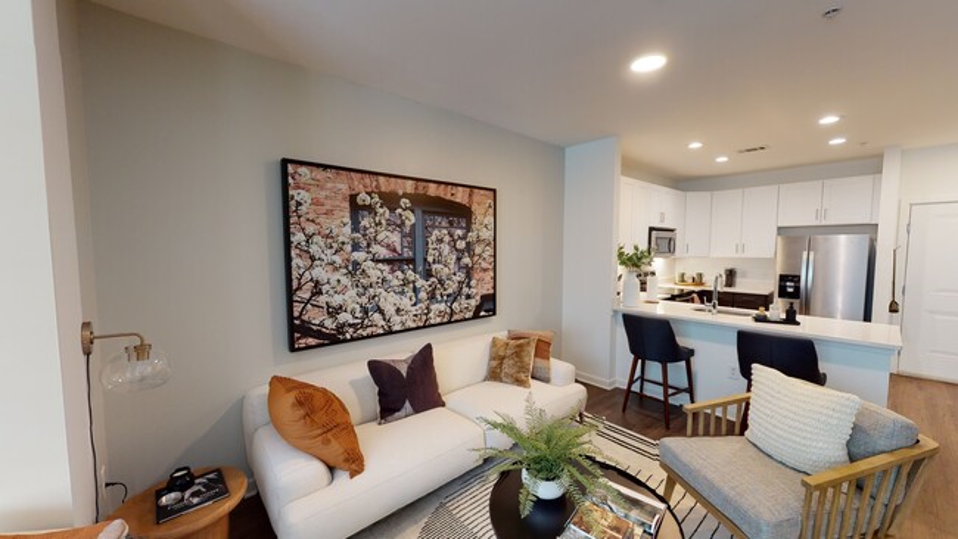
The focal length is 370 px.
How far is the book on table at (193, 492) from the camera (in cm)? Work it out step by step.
Endpoints: (155, 507), (225, 478)
Physical span ≈ 31.4 cm
Span in pixels = √((225 - 155)² + (507 - 478)²) = 76 px
Distance = focal length × physical span / span in pixels = 370 × 31.4 / 76 = 152.9 cm
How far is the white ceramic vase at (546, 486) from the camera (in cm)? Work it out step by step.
Endpoints: (521, 477), (566, 491)
Physical span ≈ 18.8 cm
Span in pixels = √((566 - 521)² + (491 - 477)²) = 47 px
Distance = focal length × physical span / span in pixels = 370 × 18.8 / 47 = 148.0 cm
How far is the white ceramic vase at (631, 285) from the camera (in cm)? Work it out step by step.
Endpoints: (631, 271), (630, 306)
Physical span ≈ 36.0 cm
Span in pixels = √((631 - 630)² + (306 - 271)²) = 35 px
Distance = focal length × physical span / span in pixels = 370 × 36.0 / 35 = 380.6 cm
